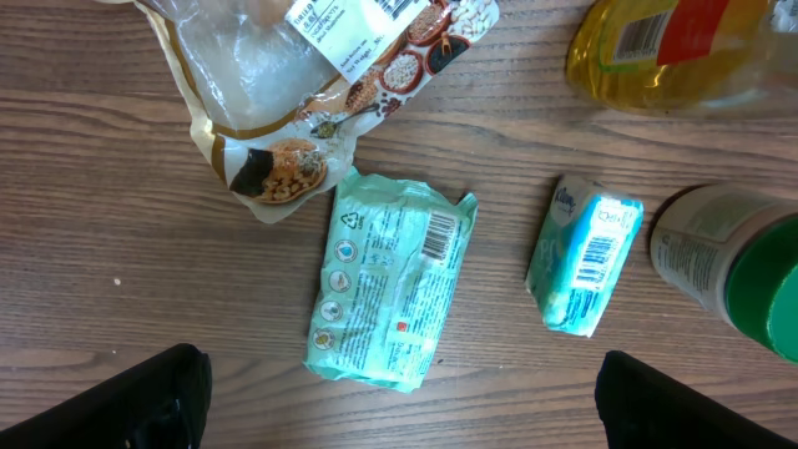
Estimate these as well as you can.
Operator: Is the green packet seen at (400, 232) off the gripper's direction of travel by a distance greater than 12 mm? Answer yes or no.
Robot: Yes.
Operator: is the barcode label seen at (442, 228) within 200 mm of the gripper fingertips, measured straight-line? Answer yes or no.
Robot: Yes.
Operator: In this photo, with respect to the yellow bottle, does the green packet appear left or right?
Robot: Left.
Operator: To drag the barcode label across to the yellow bottle, does it go up or down in the image?
Robot: Up.
